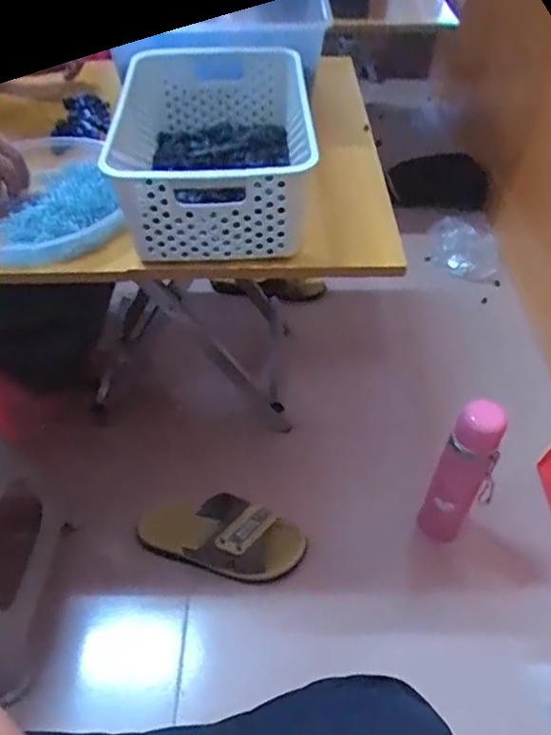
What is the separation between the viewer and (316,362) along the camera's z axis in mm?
1233

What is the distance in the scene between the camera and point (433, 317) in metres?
1.369

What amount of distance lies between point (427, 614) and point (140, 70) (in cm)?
82.8

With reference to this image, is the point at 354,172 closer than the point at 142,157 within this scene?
Yes

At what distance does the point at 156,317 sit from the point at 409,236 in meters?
0.672

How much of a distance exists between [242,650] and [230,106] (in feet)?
2.495

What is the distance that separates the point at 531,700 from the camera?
34.71 inches

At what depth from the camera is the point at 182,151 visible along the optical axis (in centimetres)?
71.7

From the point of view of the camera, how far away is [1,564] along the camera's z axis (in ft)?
2.564

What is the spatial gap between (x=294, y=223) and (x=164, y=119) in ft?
0.839

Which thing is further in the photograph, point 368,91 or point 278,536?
point 368,91

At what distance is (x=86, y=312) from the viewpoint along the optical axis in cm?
86.2

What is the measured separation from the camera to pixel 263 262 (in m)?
0.623

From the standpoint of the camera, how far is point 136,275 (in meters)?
0.645

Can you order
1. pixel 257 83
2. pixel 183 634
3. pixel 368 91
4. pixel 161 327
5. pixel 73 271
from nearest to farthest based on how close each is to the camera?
pixel 73 271
pixel 257 83
pixel 183 634
pixel 161 327
pixel 368 91

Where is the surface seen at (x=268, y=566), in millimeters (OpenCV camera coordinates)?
(-11, 299, 888)

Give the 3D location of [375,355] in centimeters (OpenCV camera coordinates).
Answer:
(22.7, -2.7, 133.9)

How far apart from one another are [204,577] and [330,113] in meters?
0.699

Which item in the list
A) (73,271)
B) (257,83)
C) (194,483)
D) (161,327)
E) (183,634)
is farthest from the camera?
(194,483)

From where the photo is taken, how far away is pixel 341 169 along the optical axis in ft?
2.197

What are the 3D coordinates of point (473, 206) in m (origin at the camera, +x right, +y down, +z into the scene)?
(0.466, -0.379, 1.388)

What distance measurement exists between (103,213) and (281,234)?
199 millimetres

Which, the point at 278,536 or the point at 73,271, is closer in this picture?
the point at 73,271
